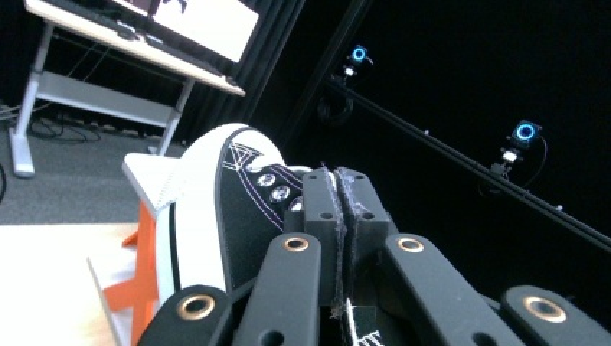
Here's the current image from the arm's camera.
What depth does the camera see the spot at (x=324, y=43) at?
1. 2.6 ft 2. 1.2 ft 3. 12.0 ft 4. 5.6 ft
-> 4
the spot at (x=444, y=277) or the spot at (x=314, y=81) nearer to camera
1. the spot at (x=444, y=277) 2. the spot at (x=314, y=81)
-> 1
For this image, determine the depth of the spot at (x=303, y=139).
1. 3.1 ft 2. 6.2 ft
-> 2
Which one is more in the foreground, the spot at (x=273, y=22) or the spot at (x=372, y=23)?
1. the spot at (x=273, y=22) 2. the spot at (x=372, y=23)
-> 2
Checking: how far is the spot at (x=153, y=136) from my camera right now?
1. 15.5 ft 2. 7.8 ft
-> 2
